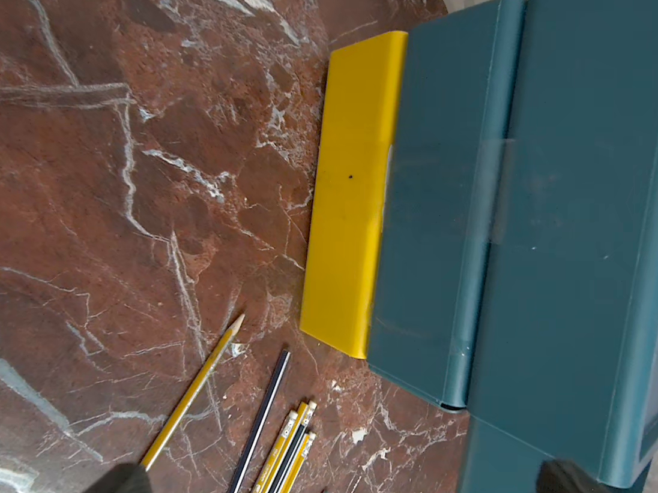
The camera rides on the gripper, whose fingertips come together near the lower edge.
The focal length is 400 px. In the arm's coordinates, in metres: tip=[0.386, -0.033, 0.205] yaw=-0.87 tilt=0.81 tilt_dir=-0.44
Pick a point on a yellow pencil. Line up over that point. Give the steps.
Yellow pencil: pixel (230, 334)
Spot straight below the gripper: (112, 308)
Error right in the picture ≈ 0.070 m
Error up in the picture ≈ -0.032 m
Picture right, in the arm's axes = (cos(yaw), sin(yaw)) = (cos(-0.87), sin(-0.87)) = (0.645, -0.764)
Picture up, in the arm's axes = (-sin(yaw), cos(yaw)) = (0.764, 0.645)
Move = error right × picture right + error up × picture up = 0.070 × (0.645, -0.764) + (-0.032) × (0.764, 0.645) = (0.021, -0.074) m
New position = tip + move = (0.386, -0.033) + (0.021, -0.074) = (0.407, -0.107) m
Length of the move = √(0.021² + (-0.074)²) = 0.077 m
Lined up before moving (within 0.02 m)? 0.077 ≥ 0.02, so no
